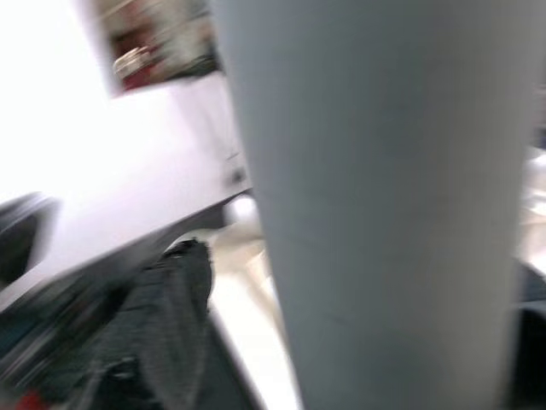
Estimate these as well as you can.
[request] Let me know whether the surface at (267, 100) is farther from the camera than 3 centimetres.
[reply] Yes.
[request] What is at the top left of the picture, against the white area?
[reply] A blurry, multicoloured, picture-like panel
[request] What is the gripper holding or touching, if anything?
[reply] Can't tell; no gripper fingers are clearly visible
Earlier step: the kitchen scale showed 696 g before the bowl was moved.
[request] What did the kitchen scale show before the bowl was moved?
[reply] 696 g
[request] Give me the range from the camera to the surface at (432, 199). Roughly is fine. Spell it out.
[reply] Five centimetres.
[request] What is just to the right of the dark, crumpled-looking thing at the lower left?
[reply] A bright white surface
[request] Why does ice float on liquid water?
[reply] Ice floats because it is less dense than liquid water.
